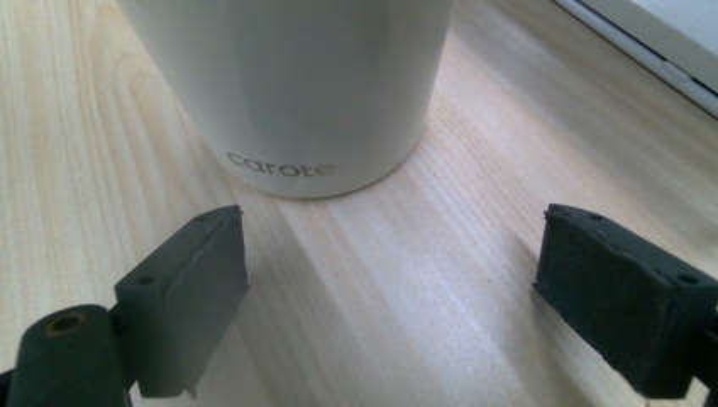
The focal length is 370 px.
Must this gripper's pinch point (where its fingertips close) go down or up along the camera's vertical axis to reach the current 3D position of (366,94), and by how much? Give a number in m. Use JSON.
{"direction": "up", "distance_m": 0.031}

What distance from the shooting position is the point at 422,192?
11.6 cm

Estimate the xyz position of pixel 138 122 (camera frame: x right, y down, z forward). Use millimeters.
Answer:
(-79, -29, 131)

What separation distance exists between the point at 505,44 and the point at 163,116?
0.442ft

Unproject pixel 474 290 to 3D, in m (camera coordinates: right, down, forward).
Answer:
(0.032, 0.024, 0.101)

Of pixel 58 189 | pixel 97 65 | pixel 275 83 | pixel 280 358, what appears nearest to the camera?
pixel 275 83

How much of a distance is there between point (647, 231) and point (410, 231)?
0.07 meters

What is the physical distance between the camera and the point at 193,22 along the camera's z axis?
62mm

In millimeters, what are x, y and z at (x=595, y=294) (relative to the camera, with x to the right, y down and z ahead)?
(46, 18, 71)

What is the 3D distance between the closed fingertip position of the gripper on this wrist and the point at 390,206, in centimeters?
0.6

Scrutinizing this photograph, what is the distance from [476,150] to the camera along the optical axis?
12.3 centimetres

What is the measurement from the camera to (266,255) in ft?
0.35

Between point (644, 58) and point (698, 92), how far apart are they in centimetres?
2.2

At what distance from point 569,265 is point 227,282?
7.4 centimetres

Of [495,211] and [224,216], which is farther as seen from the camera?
[495,211]

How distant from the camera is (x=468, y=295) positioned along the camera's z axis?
0.329 feet

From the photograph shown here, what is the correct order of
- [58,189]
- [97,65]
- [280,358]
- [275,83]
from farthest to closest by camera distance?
[97,65], [58,189], [280,358], [275,83]

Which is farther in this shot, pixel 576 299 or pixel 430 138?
pixel 430 138

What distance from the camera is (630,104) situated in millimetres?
132

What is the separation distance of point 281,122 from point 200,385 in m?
0.07

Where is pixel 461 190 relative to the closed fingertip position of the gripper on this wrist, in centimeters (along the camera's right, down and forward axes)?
(2.4, -1.0, 0.4)

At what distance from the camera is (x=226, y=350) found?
0.310ft

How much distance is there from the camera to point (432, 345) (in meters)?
0.09

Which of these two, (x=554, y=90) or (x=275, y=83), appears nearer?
(x=275, y=83)

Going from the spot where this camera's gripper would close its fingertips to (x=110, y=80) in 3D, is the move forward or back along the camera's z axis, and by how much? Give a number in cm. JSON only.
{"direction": "forward", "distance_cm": 2.9}

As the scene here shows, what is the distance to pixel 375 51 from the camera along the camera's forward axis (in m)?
0.07

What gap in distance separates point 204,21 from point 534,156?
105mm
